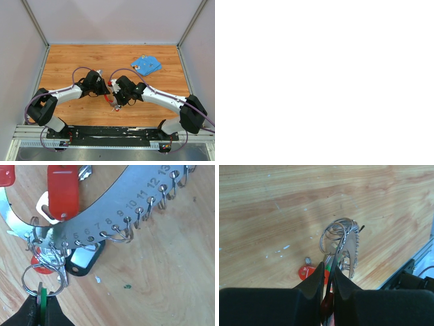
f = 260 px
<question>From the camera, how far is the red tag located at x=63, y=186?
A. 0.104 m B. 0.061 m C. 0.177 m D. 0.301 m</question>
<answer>C</answer>
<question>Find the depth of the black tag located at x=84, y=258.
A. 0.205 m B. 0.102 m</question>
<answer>A</answer>
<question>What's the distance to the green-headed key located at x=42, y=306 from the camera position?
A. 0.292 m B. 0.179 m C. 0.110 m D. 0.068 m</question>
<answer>C</answer>
